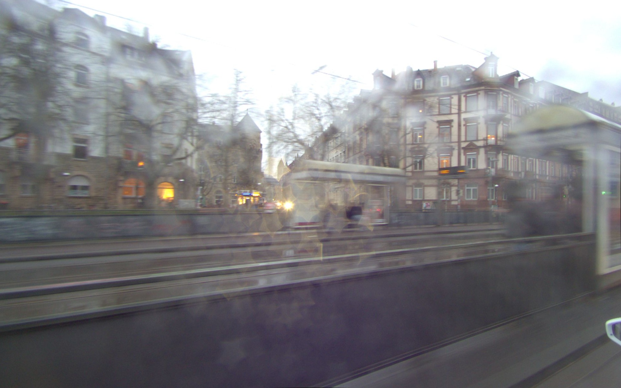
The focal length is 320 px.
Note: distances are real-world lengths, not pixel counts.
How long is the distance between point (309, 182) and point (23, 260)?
9099 mm

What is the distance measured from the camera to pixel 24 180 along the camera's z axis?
2868 cm

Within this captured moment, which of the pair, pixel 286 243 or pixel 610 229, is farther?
pixel 286 243

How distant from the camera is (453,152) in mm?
41632

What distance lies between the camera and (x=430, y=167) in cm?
4249

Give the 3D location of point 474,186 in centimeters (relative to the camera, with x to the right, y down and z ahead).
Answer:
(2056, -117, 4055)

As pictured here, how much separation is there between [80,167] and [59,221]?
2763cm

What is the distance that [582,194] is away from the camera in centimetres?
501

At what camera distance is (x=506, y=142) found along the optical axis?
5846mm

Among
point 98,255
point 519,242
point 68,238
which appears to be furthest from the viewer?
point 68,238

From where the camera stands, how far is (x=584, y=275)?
15.6 feet

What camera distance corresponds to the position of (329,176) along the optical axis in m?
12.8

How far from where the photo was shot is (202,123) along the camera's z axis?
24.1 m

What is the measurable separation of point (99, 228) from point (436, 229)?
1334 centimetres

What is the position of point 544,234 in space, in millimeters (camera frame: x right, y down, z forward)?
(3025, 480, 4159)

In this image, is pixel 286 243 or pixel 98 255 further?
pixel 286 243

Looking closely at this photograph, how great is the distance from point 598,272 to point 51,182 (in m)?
38.1

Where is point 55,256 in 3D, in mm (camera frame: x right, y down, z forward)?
(-5984, 1345, 7392)

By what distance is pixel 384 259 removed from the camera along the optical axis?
15.5 meters

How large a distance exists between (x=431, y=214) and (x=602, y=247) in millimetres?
13223

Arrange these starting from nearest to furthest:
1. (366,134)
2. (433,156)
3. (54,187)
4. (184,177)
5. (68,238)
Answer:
1. (68,238)
2. (54,187)
3. (184,177)
4. (433,156)
5. (366,134)

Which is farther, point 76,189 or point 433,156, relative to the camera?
point 433,156

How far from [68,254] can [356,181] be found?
10.8m
